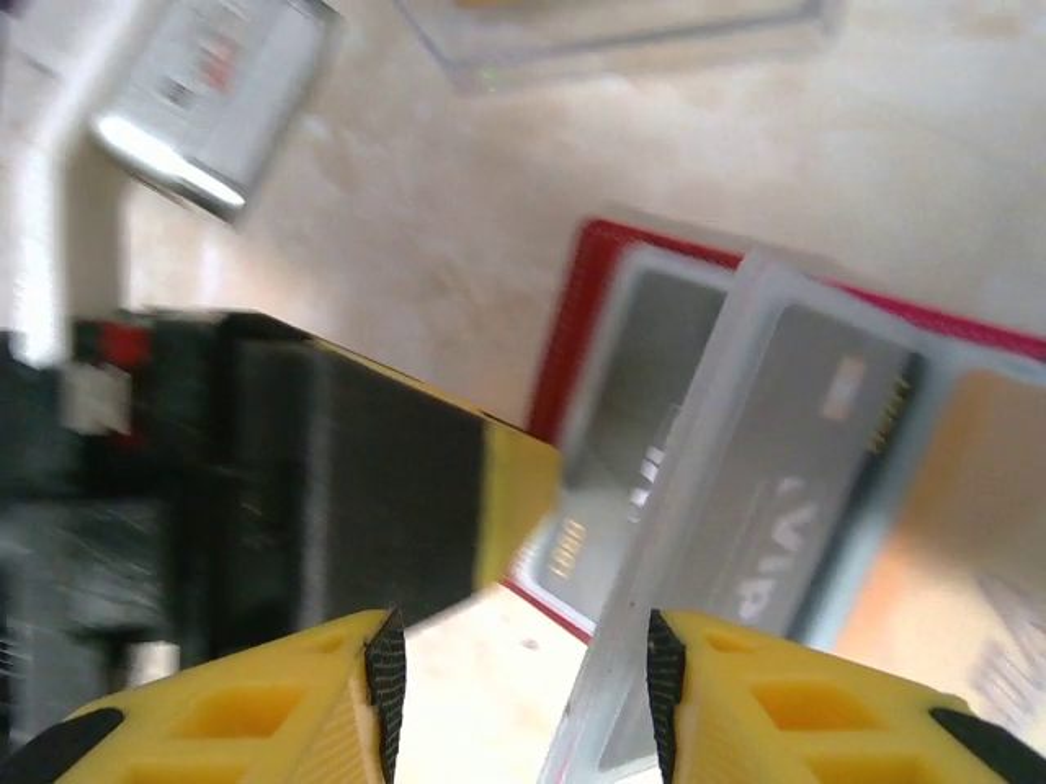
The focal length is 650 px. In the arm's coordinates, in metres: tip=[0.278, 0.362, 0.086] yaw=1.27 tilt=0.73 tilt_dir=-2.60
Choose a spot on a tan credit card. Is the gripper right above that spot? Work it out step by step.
Tan credit card: pixel (950, 611)
Spot straight below the gripper: (698, 546)
Offset right in the picture ≈ 0.051 m
Offset up in the picture ≈ -0.006 m
Picture right, in the arm's axes = (cos(yaw), sin(yaw)) = (cos(1.27), sin(1.27)) = (0.296, 0.955)
Picture up, in the arm's axes = (-sin(yaw), cos(yaw)) = (-0.955, 0.296)
Move = offset right · picture right + offset up · picture up = 0.051 · (0.296, 0.955) + (-0.006) · (-0.955, 0.296) = (0.021, 0.047) m
New position = tip + move = (0.278, 0.362) + (0.021, 0.047) = (0.299, 0.409) m
Length of the move = √(0.021² + 0.047²) = 0.051 m
Lined up (within 0.02 m)? 0.051 ≥ 0.02, so no
